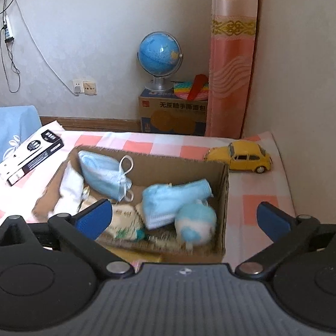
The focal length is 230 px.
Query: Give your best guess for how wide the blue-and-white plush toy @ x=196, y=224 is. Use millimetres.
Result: 45 mm
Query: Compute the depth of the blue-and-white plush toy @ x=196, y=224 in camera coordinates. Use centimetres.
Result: 22.5 cm
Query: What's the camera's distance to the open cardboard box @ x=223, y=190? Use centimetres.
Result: 27.5 cm
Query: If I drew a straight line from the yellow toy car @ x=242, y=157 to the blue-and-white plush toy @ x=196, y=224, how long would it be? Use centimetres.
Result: 17.3 cm
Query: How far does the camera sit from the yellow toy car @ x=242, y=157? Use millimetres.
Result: 363 mm
